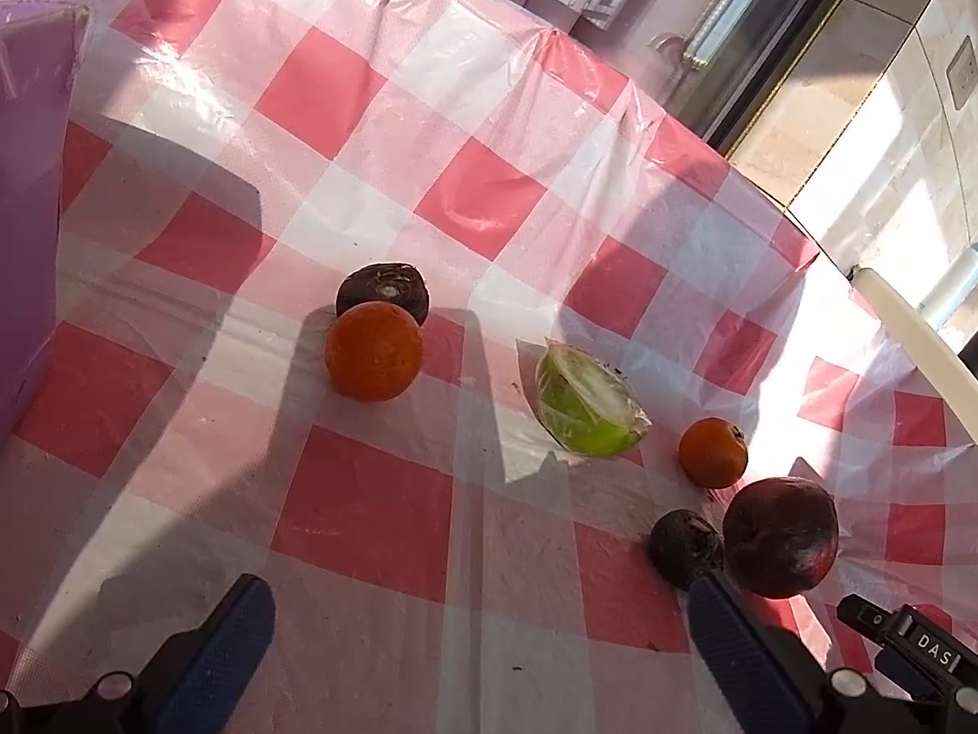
(1) Which direction, left or right in the image, do you nudge the wrapped green wedge to move it farther from the dark red apple?
Solution: Left.
(2) If the camera swivels sideways, in which direction, left or right, does the dark red apple get centred before it is lost?
Solution: Right.
